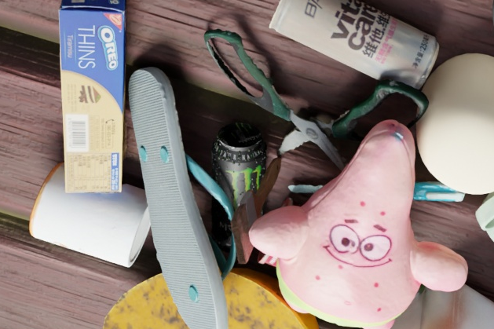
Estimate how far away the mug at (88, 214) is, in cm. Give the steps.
Edges: (37, 195), (149, 233)
Physical size ≈ 12.3 cm
Apparent size = √((149 − 37)² + (233 − 195)²) = 118 px
Focal length ≈ 720 px
Distance = focal length × physical size / apparent size = 720 × 12.3 / 118 = 75.1 cm
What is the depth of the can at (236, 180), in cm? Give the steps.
Edges: (227, 123), (227, 251)
Physical size ≈ 12.6 cm
Apparent size = 251 − 123 = 128 px
Distance = focal length × physical size / apparent size = 720 × 12.6 / 128 = 70.9 cm
